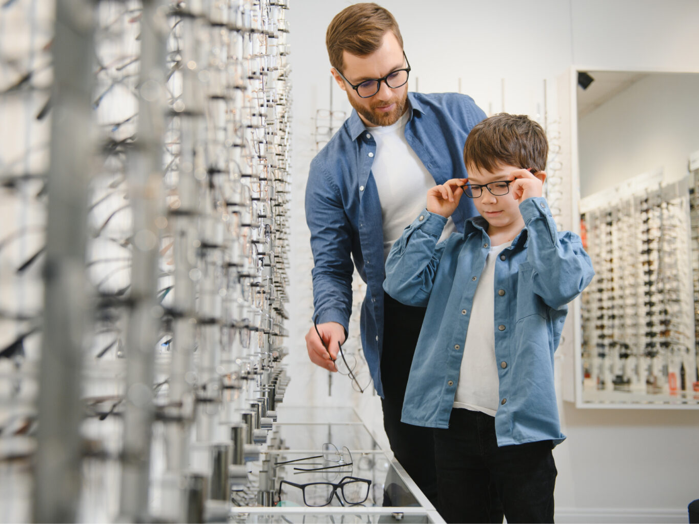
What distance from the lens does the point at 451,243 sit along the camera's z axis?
51.9 inches

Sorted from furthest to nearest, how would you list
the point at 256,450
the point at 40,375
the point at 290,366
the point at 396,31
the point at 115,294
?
the point at 290,366 → the point at 396,31 → the point at 256,450 → the point at 115,294 → the point at 40,375

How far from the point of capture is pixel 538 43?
10.4 feet

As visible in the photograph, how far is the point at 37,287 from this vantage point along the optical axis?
307 mm

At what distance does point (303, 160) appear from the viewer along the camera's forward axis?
293 cm

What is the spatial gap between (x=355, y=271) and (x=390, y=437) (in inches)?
59.5

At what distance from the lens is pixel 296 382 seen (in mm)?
2826

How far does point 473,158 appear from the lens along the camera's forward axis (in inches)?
48.8

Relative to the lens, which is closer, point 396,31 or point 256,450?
point 256,450

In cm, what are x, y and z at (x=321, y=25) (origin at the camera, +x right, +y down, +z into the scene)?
(-14, -116, 301)

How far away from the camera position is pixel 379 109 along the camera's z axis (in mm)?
1434

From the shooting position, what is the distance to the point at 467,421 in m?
1.15

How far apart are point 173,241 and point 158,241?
0.10 meters

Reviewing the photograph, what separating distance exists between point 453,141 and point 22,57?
48.9 inches

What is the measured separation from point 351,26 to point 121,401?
3.72 ft

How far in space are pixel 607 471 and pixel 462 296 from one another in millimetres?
2316

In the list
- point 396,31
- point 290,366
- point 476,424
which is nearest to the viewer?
point 476,424

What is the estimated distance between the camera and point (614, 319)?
2990 mm

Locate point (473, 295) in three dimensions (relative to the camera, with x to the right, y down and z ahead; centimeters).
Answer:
(24, 6, 120)

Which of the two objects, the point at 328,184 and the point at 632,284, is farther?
the point at 632,284

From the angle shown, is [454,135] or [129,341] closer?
[129,341]

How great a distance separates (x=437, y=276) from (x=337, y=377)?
1.64 m

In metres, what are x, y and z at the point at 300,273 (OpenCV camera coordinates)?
(-0.23, 0.05, 2.86)
